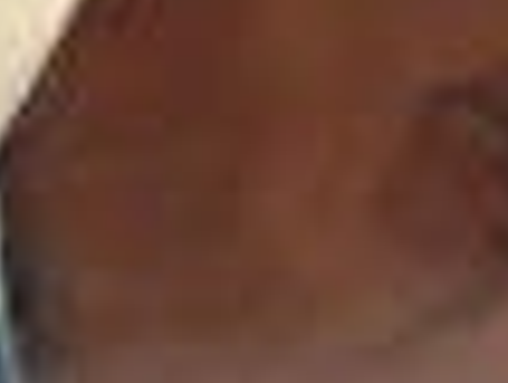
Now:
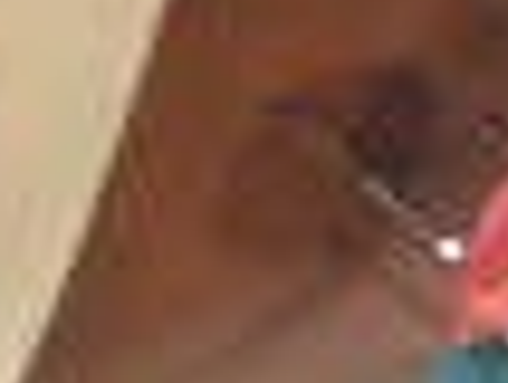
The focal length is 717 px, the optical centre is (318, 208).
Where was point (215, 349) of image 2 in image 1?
[370, 343]
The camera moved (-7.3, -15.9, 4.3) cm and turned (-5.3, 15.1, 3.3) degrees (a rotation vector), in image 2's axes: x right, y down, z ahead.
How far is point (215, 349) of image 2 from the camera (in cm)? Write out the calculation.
In image 1: (370, 343)
Lens distortion: small
With the camera's turn undone = (370, 343) rotated by (5.3, -15.1, -3.3) degrees = (186, 279)
Shift in y = 279 − 349 = -70 px
Pixels from centre = 279 − 208 = 71 px
Depth = (focal length × move down − pixels from centre × move ahead) ÷ shift = (717 × (-15.9) − 71 × 4.3) ÷ (-70) = (-11400.3 − 305.3) ÷ (-70) = -11705.6 ÷ (-70) = 167.2 cm
